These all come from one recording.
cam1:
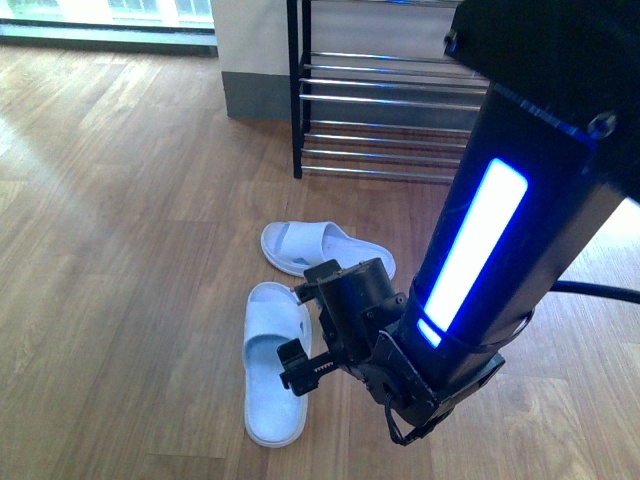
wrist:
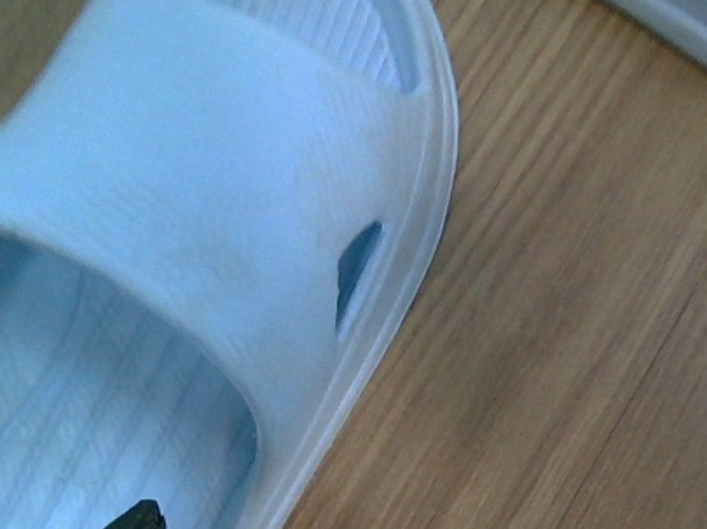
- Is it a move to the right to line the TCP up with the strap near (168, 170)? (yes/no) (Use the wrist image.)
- No
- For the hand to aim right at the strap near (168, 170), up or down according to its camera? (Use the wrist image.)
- Up
